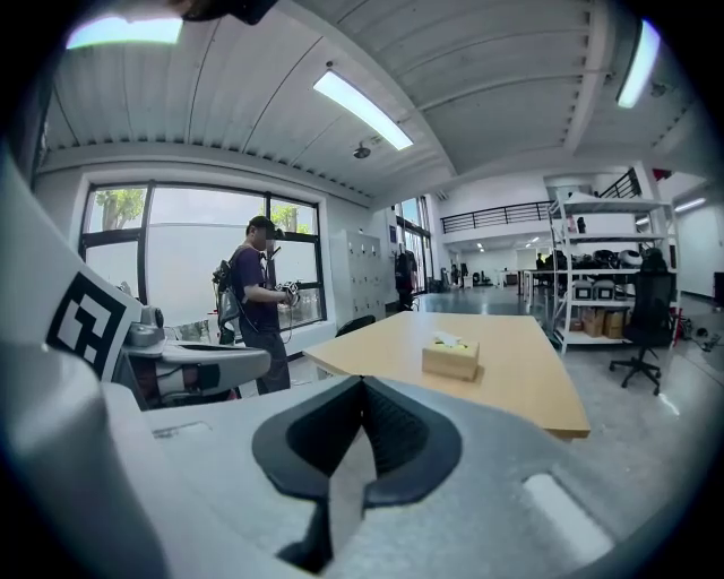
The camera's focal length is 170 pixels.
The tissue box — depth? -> Approximately 0.43 m
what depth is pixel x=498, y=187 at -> Approximately 3.30 m
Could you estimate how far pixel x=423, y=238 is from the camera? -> Approximately 4.71 m
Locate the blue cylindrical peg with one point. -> Not in the image
